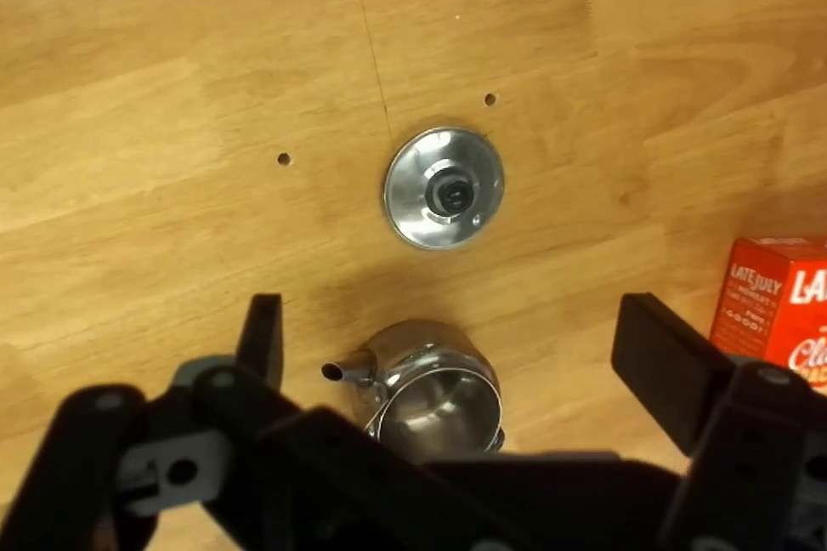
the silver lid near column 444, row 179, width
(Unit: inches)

3.8 inches.

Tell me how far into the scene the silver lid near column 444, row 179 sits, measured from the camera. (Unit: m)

0.463 metres.

